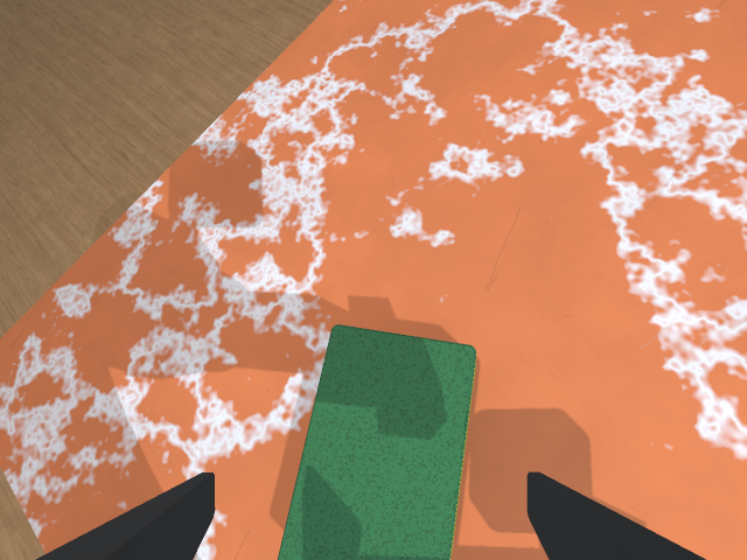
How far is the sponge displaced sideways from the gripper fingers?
right by 5 millimetres
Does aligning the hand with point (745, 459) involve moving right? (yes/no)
yes
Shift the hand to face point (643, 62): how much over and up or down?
right by 157 millimetres; up by 182 millimetres
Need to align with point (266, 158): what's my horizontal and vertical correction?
left by 70 millimetres; up by 137 millimetres
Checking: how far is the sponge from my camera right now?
178 millimetres
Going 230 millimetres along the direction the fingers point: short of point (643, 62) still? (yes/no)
no
